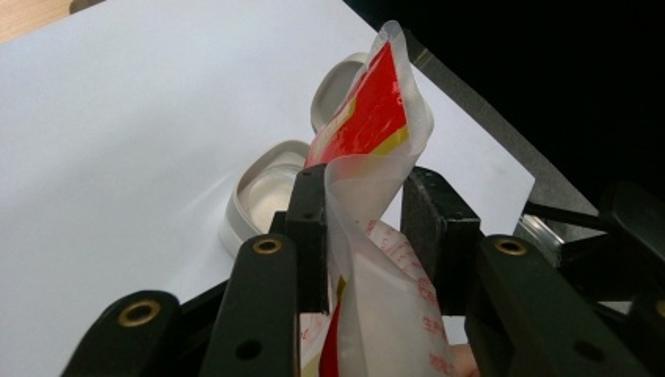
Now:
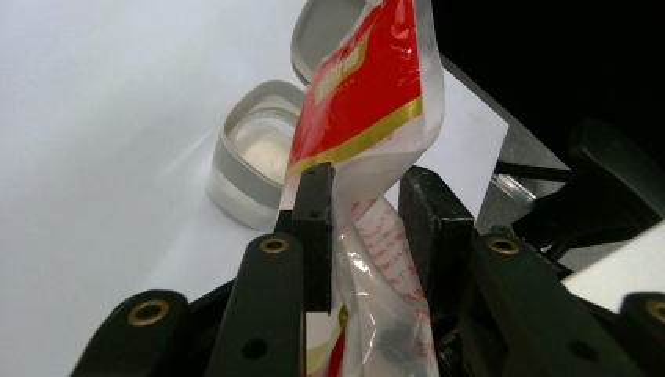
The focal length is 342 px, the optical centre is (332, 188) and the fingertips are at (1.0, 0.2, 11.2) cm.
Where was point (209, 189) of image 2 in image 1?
[221, 233]
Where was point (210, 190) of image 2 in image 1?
[222, 235]
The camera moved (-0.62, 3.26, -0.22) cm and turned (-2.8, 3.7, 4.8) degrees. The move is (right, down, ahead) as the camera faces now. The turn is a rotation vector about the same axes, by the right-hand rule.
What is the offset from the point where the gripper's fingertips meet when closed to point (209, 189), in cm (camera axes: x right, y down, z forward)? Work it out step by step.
In image 1: (221, 233)
Lens distortion: small
Without the rotation = (221, 233) rotated by (2.8, -3.7, -4.8) degrees = (200, 227)
Parallax in y = 227 - 189 = 38 px
Pixels from centre = 227 - 188 = 39 px
Depth = (focal length * move down - pixels from centre * move ahead) / parallax = (342 * 3.26 - 39 * (-0.22)) / 38 = (1114.92 - (-8.58)) / 38 = 1123.5 / 38 = 29.6 cm
Right of the camera = (x - centre x) * depth / focal length = (209 - 332) * 29.6 / 342 = -10.6 cm
Down from the camera = (y - centre y) * depth / focal length = (189 - 188) * 29.6 / 342 = 0.1 cm
From the fingertips = (right, down, depth) - fingertips = (-10.6, 0.1, 29.6) - (1.0, 0.2, 11.2) = (-11.6, -0.1, 18.4) cm
Between the fingers? no
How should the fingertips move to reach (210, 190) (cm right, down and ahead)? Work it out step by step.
In image 1: (222, 235)
Lens distortion: small
Without the rotation = (222, 235) rotated by (2.8, -3.7, -4.8) degrees = (202, 229)
Parallax in y = 229 - 190 = 39 px
Pixels from centre = 229 - 188 = 41 px
Depth = (focal length * move down - pixels from centre * move ahead) / parallax = (342 * 3.26 - 41 * (-0.22)) / 39 = (1114.92 - (-9.02)) / 39 = 1123.94 / 39 = 28.8 cm
Right of the camera = (x - centre x) * depth / focal length = (210 - 332) * 28.8 / 342 = -10.3 cm
Down from the camera = (y - centre y) * depth / focal length = (190 - 188) * 28.8 / 342 = 0.2 cm
From the fingertips = (right, down, depth) - fingertips = (-10.3, 0.2, 28.8) - (1.0, 0.2, 11.2) = (-11.3, 0.0, 17.6) cm
Between the fingers? no
